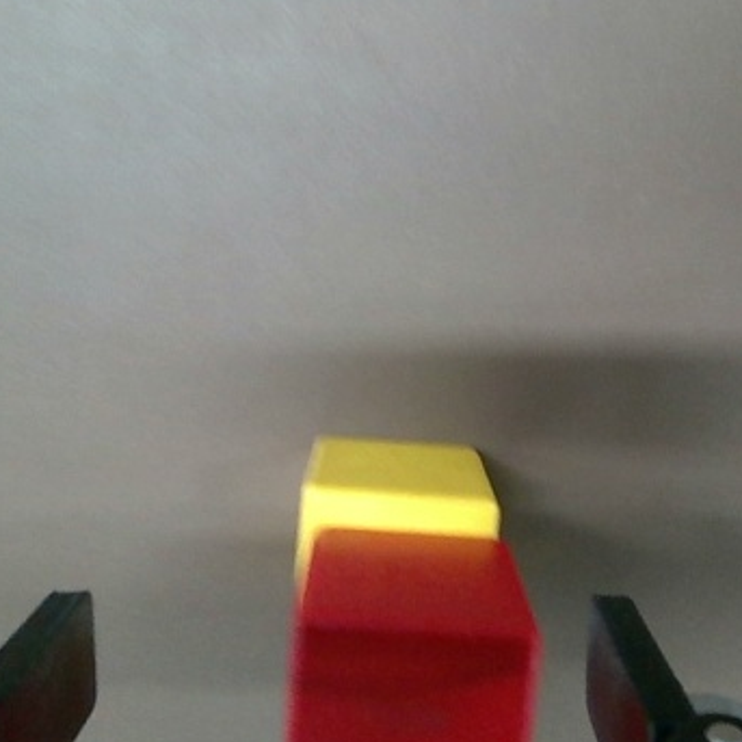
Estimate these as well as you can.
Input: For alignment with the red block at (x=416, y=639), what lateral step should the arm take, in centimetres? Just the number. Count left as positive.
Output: -1.4
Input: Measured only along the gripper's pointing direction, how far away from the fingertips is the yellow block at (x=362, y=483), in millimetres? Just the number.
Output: 53
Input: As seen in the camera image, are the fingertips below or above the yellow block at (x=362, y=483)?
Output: below
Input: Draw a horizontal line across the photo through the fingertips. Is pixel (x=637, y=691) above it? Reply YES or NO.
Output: NO
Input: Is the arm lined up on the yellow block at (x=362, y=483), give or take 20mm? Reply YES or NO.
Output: YES
